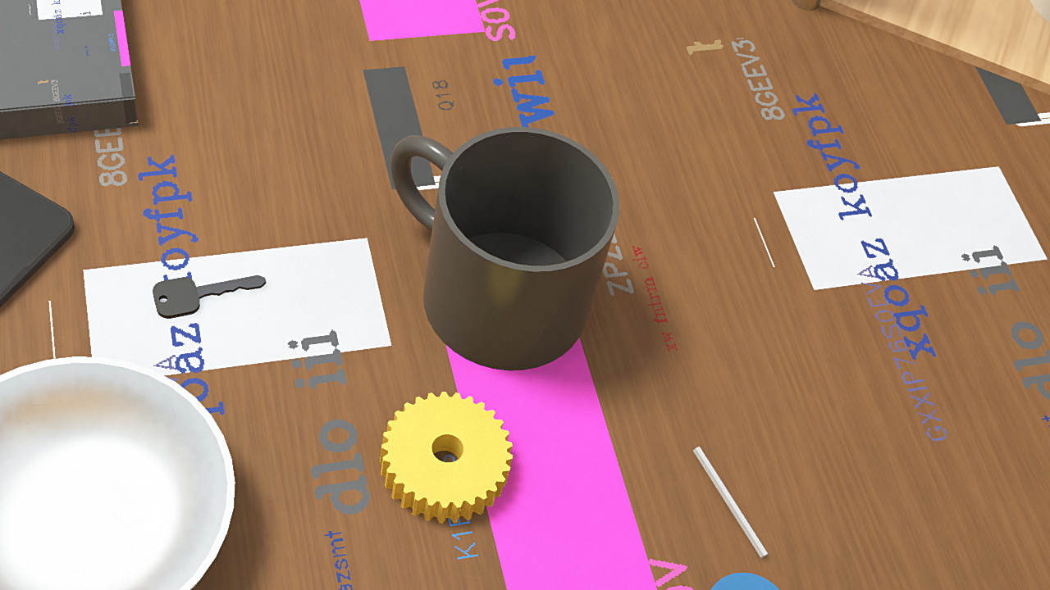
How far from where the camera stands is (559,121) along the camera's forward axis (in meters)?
0.807

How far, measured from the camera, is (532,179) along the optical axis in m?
0.717

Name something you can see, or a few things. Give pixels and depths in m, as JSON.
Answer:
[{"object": "gear", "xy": [439, 478], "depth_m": 0.657}, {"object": "mug", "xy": [516, 221], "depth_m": 0.745}]

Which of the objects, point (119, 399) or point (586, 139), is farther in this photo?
point (586, 139)

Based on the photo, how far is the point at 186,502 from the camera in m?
0.640

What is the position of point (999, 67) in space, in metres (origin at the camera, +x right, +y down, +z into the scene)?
(0.281, -0.135, 0.872)

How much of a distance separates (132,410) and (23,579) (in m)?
0.086

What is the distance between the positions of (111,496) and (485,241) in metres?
0.224

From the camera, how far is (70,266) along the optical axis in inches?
27.99

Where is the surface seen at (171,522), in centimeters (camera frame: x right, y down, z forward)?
(-15.3, 9.9, 63.8)

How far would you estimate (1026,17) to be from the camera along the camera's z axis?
2.945 ft

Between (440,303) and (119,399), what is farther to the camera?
(440,303)

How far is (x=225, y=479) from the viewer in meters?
0.625

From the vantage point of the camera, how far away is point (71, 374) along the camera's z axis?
648mm

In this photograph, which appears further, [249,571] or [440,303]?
[440,303]

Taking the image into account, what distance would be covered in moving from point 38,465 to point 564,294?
0.244 metres

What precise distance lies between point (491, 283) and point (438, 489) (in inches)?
3.73

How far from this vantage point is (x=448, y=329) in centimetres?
70.4
